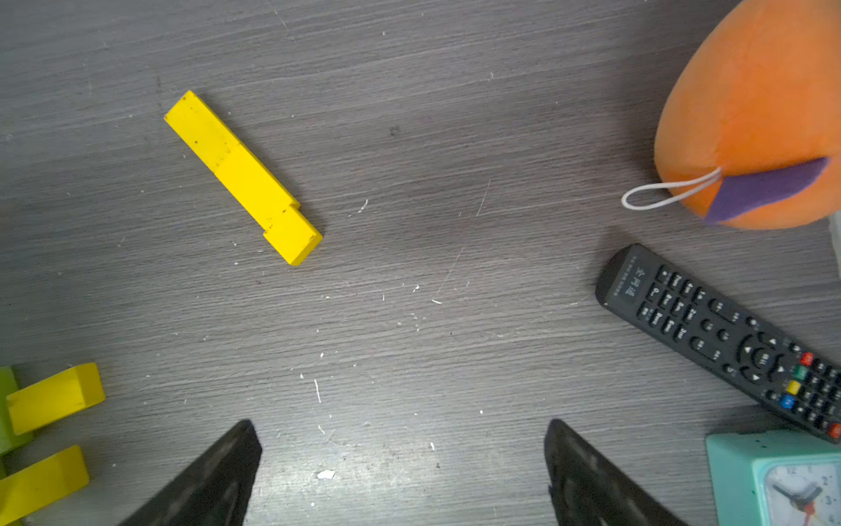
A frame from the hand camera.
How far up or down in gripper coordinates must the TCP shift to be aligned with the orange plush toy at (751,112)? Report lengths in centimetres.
8.6 centimetres up.
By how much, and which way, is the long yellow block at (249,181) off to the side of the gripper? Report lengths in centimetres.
12.2 centimetres left.
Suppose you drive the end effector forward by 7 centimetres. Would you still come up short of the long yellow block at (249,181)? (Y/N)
Y.
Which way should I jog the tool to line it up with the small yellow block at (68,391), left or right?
Left.
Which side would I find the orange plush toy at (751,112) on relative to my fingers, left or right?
Right.
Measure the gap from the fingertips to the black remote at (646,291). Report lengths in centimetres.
18.5 centimetres.
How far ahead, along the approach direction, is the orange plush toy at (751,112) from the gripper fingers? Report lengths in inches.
3.7 inches.
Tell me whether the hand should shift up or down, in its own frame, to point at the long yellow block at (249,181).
Up.
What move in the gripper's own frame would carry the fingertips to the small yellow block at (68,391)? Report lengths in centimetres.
26.0 centimetres left, then 9.2 centimetres down, then 9.5 centimetres forward.
